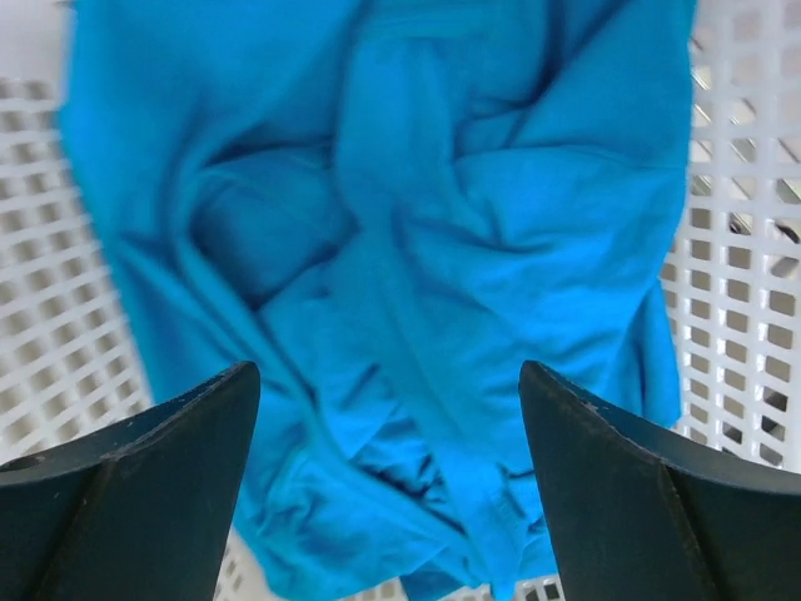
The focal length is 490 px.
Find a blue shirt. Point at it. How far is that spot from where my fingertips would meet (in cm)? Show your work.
Where the fingertips would meet: pixel (388, 371), depth ≈ 14.9 cm
Blue shirt: pixel (413, 226), depth ≈ 17.1 cm
Ahead = object depth - fingertip depth = 17.1 - 14.9 = 2.2 cm
Right of the fingertips ≈ 0.8 cm
Down from the fingertips ≈ -4.8 cm
Distance = sqrt(ahead^2 + right^2 + down^2) = sqrt(2.2^2 + 0.8^2 + (-4.8)^2) = 5.3 cm
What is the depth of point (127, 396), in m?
0.196
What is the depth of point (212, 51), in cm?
16.6
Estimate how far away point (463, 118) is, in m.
0.166
